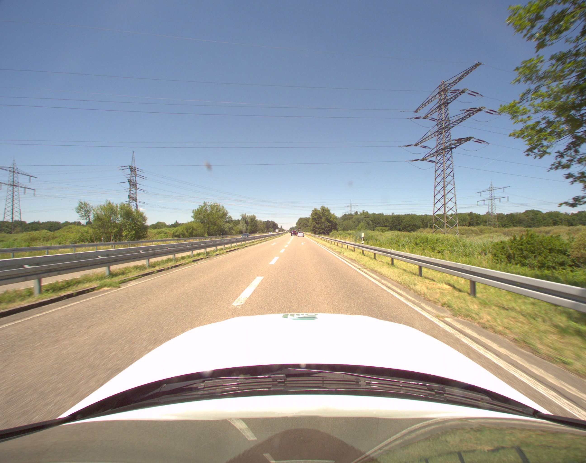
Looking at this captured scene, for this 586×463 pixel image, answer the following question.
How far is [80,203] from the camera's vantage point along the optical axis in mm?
33209

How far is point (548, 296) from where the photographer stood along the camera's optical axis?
3151 millimetres

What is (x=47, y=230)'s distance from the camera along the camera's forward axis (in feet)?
140

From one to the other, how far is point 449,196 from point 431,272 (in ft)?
97.4

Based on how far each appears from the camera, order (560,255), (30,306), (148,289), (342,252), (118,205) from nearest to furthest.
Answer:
(30,306) → (148,289) → (342,252) → (560,255) → (118,205)

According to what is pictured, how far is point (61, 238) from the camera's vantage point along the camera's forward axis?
34.9 metres

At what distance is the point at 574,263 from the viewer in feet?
48.6

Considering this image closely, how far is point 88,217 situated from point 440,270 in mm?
46037

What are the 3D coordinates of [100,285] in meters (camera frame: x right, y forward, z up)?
(-5.58, 6.23, -1.55)

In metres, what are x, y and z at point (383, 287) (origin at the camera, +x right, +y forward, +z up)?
(2.28, 5.77, -1.49)

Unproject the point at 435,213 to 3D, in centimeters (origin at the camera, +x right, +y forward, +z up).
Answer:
(2052, 3257, 239)

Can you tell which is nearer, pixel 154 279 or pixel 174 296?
pixel 174 296

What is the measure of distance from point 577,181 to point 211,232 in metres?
77.5

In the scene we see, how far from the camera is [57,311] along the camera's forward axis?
4420 mm

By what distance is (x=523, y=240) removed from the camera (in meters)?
17.3

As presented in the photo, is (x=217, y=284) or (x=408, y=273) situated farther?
(x=408, y=273)

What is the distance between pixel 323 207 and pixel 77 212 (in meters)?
61.9

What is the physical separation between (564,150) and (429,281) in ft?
18.8

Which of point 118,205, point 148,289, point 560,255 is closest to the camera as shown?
point 148,289

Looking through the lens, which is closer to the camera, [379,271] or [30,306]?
[30,306]

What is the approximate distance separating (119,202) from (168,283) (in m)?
37.5

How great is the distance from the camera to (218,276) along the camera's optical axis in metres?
7.74

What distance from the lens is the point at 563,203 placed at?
6.15 meters
